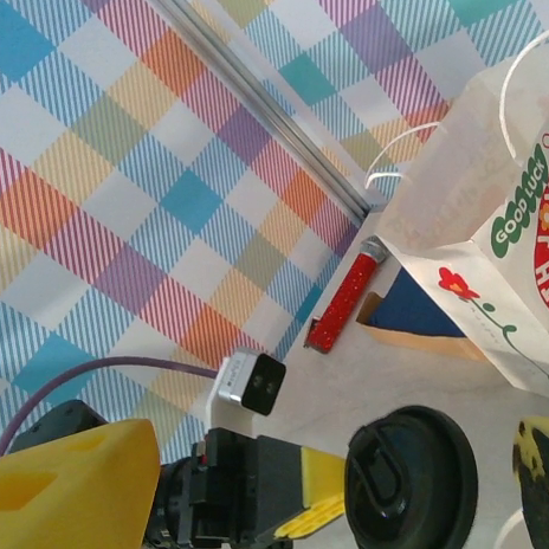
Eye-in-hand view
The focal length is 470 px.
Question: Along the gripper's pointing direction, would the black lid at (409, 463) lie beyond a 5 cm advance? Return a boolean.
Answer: true

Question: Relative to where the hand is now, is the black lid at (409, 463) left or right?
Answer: right

